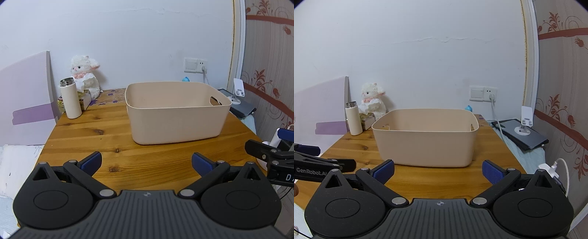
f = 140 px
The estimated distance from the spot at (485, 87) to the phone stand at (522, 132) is 343 mm.
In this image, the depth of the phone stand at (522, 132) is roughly 653 mm.
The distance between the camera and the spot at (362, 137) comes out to 546 mm.
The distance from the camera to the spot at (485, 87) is 769 mm.
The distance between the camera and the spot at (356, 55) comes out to 660 mm.
